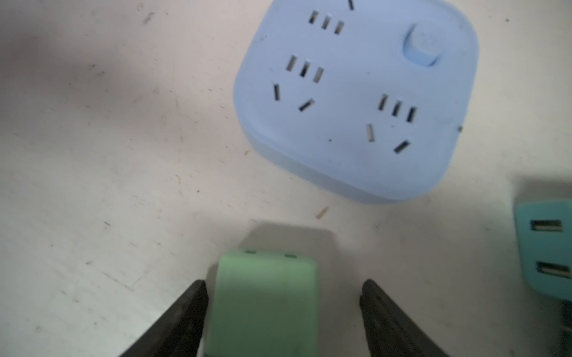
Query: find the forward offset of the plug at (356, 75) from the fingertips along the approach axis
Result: 3 centimeters
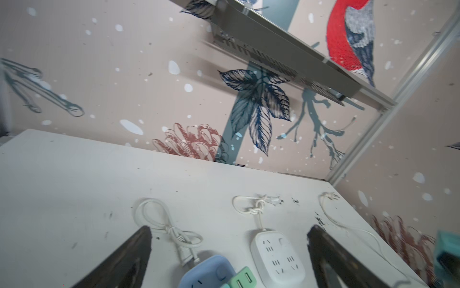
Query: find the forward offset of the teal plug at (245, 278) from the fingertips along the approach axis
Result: 6 centimeters
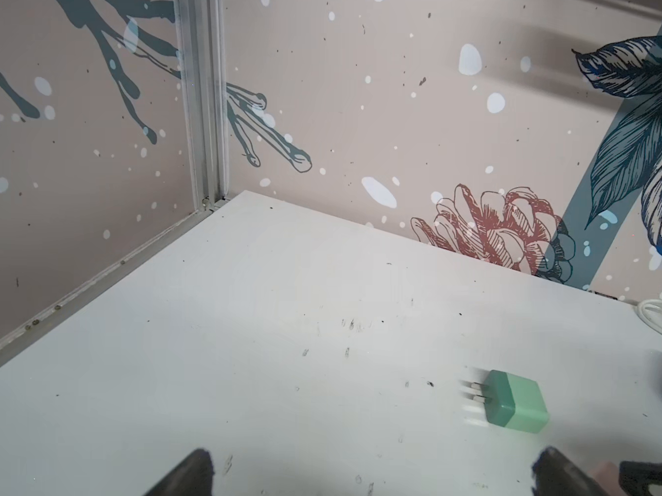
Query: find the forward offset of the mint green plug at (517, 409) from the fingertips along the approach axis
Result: 14 centimeters
